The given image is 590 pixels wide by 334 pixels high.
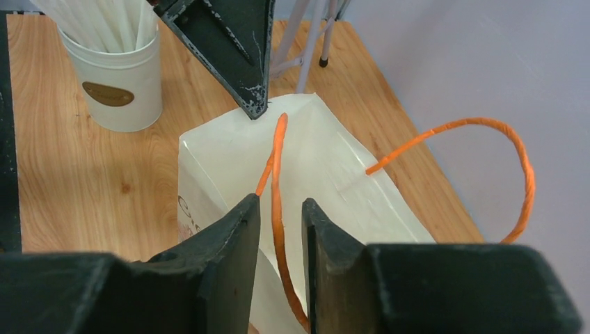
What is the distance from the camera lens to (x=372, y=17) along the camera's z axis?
2.390ft

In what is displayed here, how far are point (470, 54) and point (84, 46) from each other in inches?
23.88

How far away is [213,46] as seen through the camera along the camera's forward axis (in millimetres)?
175

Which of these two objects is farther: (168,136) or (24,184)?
(168,136)

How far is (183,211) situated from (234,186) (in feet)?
0.24

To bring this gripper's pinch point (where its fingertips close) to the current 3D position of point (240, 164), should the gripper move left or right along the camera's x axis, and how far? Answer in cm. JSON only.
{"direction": "left", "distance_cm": 3.0}

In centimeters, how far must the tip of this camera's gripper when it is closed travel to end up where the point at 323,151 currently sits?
10.0

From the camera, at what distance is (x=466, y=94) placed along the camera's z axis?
0.57 metres

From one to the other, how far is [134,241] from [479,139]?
605 mm

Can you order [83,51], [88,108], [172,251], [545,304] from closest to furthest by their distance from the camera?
1. [545,304]
2. [172,251]
3. [83,51]
4. [88,108]

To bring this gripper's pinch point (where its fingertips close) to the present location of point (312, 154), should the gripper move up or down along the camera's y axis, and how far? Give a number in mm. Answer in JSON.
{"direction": "up", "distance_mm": 26}

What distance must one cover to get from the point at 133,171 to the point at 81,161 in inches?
2.71

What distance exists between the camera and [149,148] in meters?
0.45

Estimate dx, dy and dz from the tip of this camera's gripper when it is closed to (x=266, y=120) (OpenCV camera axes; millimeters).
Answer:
(-12, -50, 65)

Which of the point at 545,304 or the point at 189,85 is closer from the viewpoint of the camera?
the point at 545,304

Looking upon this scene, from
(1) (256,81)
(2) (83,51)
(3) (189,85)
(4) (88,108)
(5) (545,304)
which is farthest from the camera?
(3) (189,85)

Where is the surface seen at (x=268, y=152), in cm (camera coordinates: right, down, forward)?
(-1.7, -1.0, 22.0)

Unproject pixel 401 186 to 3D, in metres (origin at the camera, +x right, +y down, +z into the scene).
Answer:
(0.214, 0.042, 0.581)

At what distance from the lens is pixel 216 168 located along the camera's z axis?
7.84 inches

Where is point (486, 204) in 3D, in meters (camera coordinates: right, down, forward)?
(0.377, 0.075, 0.573)

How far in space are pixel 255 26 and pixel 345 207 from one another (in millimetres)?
142

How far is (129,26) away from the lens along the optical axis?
1.153 feet

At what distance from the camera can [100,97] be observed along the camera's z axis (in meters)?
0.39

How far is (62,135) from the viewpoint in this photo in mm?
419

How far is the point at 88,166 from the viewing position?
0.41 m

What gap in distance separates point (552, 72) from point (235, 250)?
0.57 m

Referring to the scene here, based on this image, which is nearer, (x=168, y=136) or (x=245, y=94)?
(x=245, y=94)
